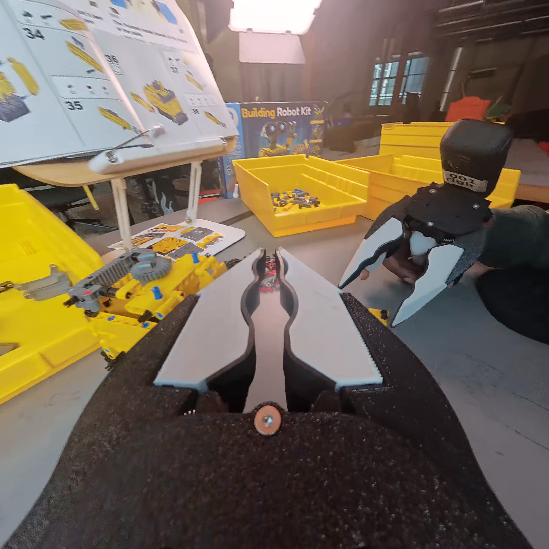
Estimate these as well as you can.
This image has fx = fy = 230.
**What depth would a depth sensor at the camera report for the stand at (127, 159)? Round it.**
26 centimetres

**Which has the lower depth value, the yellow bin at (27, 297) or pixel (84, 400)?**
pixel (84, 400)

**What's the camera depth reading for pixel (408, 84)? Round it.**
405 centimetres

